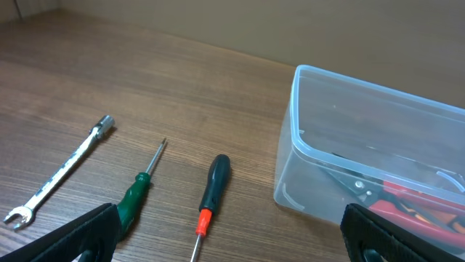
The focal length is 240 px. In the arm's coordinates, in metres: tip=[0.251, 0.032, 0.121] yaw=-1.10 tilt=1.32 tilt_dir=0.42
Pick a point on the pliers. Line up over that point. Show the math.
Pliers: pixel (407, 202)
Spot straight below the gripper: below the image
Gap right in the image ≈ 0.166 m
Gap up in the image ≈ 0.064 m
Image right, in the arm's axes = (cos(yaw), sin(yaw)) = (cos(-1.10), sin(-1.10)) = (0.454, -0.891)
Image up, in the arm's axes = (-sin(yaw), cos(yaw)) = (0.891, 0.454)
Move = gap right × image right + gap up × image up = 0.166 × (0.454, -0.891) + 0.064 × (0.891, 0.454) = (0.132, -0.119) m
Target = tip + move = (0.251, 0.032) + (0.132, -0.119) = (0.383, -0.087) m
Length of the move = √(0.132² + (-0.119)²) = 0.178 m
Lined up before the move (within 0.02 m)? 0.178 ≥ 0.02, so no
